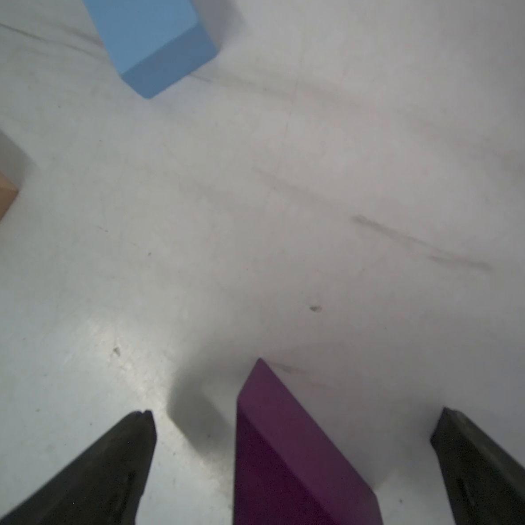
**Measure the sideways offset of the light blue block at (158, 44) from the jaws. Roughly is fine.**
4cm to the left

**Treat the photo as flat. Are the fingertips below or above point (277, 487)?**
above

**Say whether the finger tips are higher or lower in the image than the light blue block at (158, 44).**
lower

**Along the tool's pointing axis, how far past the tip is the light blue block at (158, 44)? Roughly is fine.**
approx. 4cm

